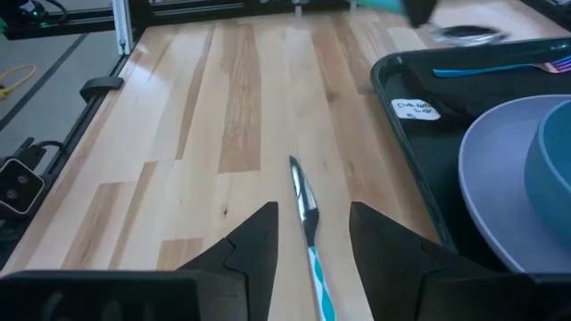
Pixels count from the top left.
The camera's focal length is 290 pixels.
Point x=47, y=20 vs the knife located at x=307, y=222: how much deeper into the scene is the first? approx. 0.324 metres
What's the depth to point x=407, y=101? approx. 0.339 metres
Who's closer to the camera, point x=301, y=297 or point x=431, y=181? point x=301, y=297
